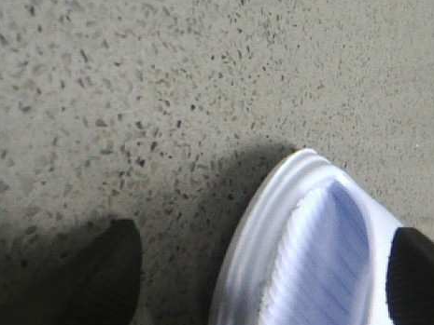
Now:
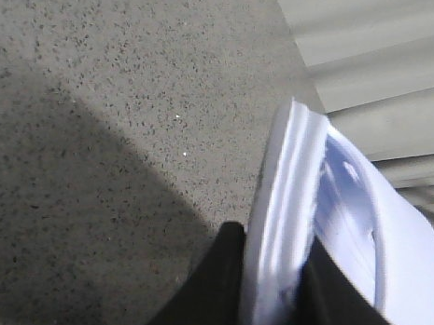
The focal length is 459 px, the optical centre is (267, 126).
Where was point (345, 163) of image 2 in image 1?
moved
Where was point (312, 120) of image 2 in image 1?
moved
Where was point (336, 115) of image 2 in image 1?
out of view
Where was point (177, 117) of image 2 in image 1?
[419, 146]
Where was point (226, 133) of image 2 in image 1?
out of view
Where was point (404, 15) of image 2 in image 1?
out of view
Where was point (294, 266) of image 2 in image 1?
moved
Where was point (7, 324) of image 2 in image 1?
hidden
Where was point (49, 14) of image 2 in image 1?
[350, 36]
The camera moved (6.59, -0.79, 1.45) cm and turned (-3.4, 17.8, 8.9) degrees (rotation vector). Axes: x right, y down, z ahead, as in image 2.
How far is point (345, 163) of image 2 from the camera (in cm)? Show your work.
In image 1: it moved, so can't triangulate
Depth ≈ 15.6 cm
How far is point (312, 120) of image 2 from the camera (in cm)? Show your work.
In image 1: it moved, so can't triangulate
Depth ≈ 11.0 cm
